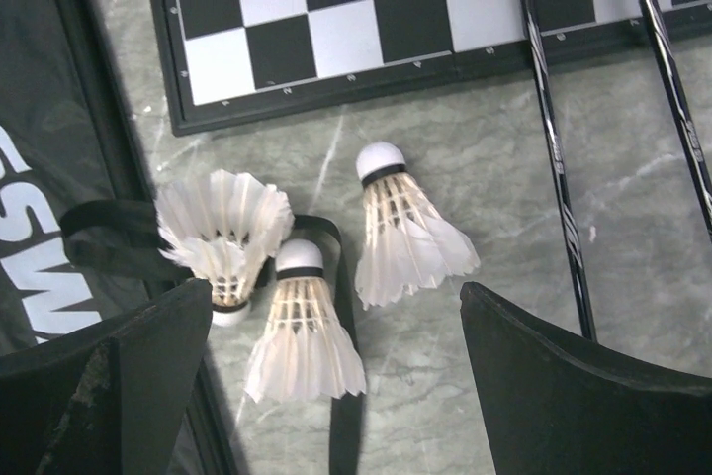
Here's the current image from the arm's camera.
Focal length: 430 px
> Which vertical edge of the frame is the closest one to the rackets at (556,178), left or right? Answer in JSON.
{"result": "right"}
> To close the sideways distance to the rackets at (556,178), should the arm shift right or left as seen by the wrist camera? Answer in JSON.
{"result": "right"}
